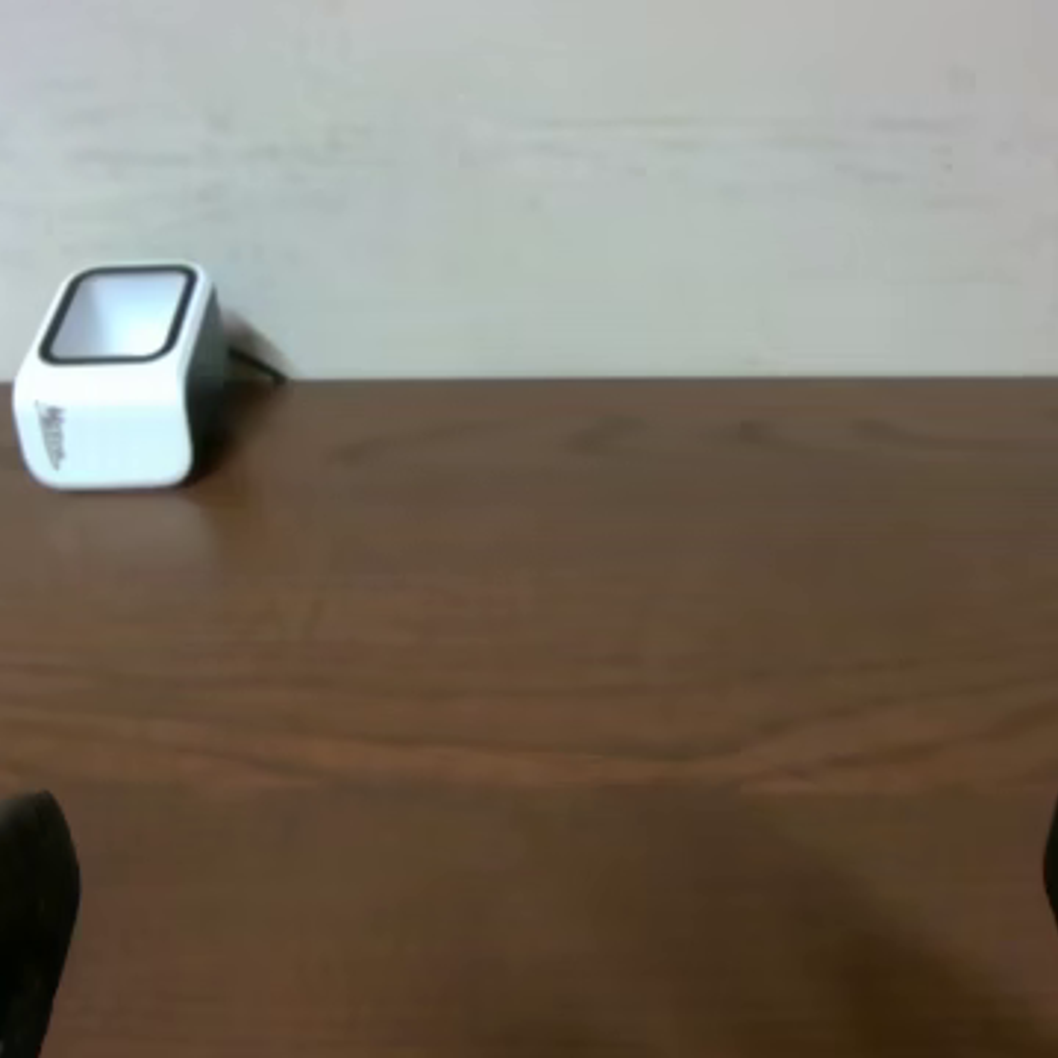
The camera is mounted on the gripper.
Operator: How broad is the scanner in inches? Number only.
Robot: 4.0
